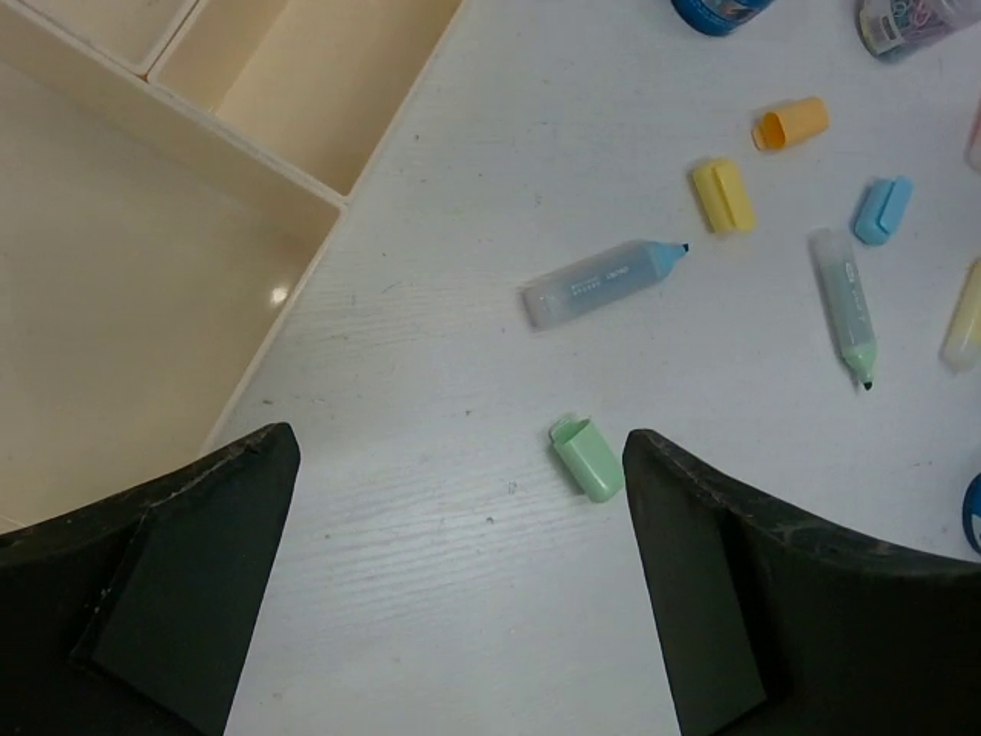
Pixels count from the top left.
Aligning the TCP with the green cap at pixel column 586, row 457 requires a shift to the right.
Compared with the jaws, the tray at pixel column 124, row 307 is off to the left.
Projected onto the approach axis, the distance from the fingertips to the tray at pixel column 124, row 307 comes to 96 mm.
